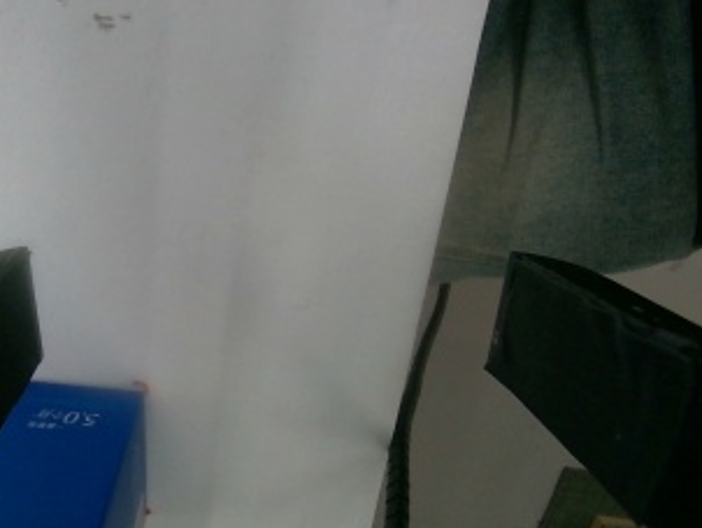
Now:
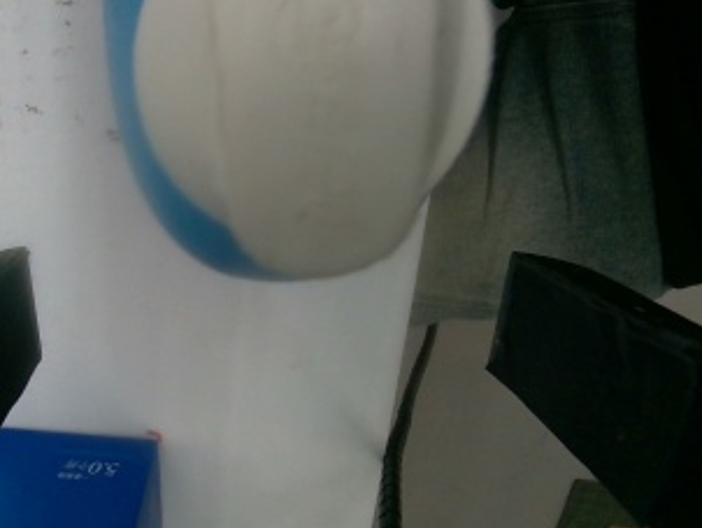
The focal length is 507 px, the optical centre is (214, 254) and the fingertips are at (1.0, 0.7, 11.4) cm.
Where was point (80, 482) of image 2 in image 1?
[54, 433]
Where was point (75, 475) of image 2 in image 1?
[48, 424]
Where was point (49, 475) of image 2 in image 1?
[20, 426]
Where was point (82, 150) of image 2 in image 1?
[65, 39]
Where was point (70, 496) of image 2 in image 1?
[45, 451]
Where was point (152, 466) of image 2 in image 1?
[137, 421]
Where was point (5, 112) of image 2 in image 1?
out of view
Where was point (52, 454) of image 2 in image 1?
[24, 404]
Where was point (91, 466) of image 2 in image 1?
[68, 415]
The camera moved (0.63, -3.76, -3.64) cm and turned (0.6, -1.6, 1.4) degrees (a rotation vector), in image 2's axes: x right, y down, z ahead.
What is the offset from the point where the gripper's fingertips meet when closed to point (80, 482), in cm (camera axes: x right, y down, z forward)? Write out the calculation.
In image 1: (54, 433)
Lens distortion: small
Without the rotation = (54, 433) rotated by (-0.6, 1.6, -1.4) degrees = (73, 441)
Shift in y = 441 - 482 = -41 px
Pixels from centre = 441 - 254 = 187 px
Depth = (focal length * move down - pixels from centre * move ahead) / shift = (507 * (-3.76) - 187 * (-3.64)) / (-41) = (-1906.32 - (-680.68)) / (-41) = -1225.64 / (-41) = 29.9 cm
Right of the camera = (x - centre x) * depth / focal length = (80 - 214) * 29.9 / 507 = -7.9 cm
Down from the camera = (y - centre y) * depth / focal length = (482 - 254) * 29.9 / 507 = 13.4 cm
Offset = (right, down, depth) - fingertips = (-7.9, 13.4, 29.9) - (1.0, 0.7, 11.4) = (-8.9, 12.7, 18.5) cm
Is that point where the fingertips would close? no
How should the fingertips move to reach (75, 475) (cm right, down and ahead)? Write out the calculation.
In image 1: (48, 424)
Lens distortion: small
Without the rotation = (48, 424) rotated by (-0.6, 1.6, -1.4) degrees = (67, 432)
Shift in y = 432 - 475 = -43 px
Pixels from centre = 432 - 254 = 178 px
Depth = (focal length * move down - pixels from centre * move ahead) / shift = (507 * (-3.76) - 178 * (-3.64)) / (-43) = (-1906.32 - (-647.92)) / (-43) = -1258.4 / (-43) = 29.3 cm
Right of the camera = (x - centre x) * depth / focal length = (75 - 214) * 29.3 / 507 = -8.0 cm
Down from the camera = (y - centre y) * depth / focal length = (475 - 254) * 29.3 / 507 = 12.8 cm
Offset = (right, down, depth) - fingertips = (-8.0, 12.8, 29.3) - (1.0, 0.7, 11.4) = (-9.0, 12.1, 17.9) cm
Is that point where the fingertips would close? no
